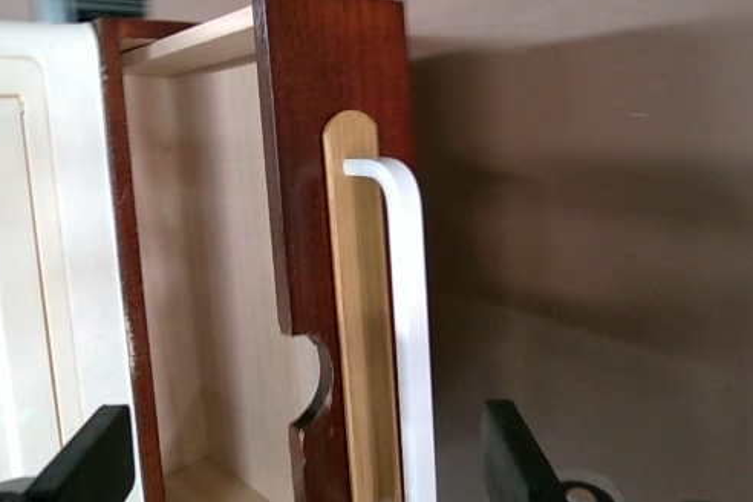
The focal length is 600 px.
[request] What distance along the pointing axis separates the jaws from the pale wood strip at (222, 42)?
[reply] 152 millimeters
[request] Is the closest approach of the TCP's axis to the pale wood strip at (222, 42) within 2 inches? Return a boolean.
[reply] false
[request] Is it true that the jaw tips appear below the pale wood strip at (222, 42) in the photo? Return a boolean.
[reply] true
